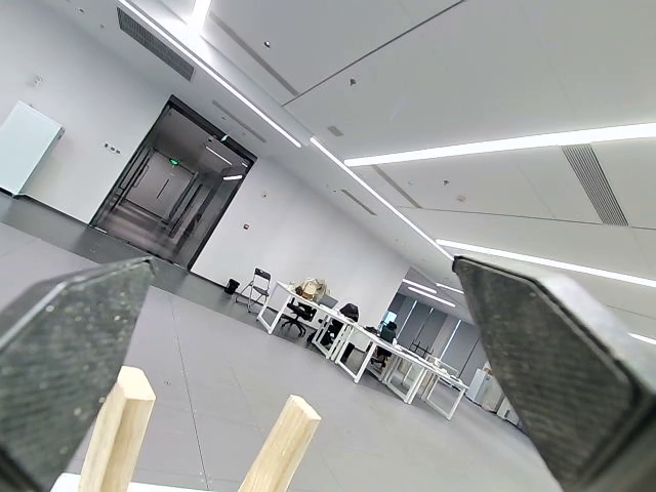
**Question:** Would you say the surface at (117, 276) or the surface at (126, 425) is farther from the camera?
**Answer:** The surface at (126, 425).

**Question:** The surface at (448, 77) and the surface at (551, 454): which one is nearer to the camera?
**Answer:** The surface at (551, 454).

**Question:** Camera distance of the surface at (416, 37)?
**Answer:** Approx. 199.5 cm.

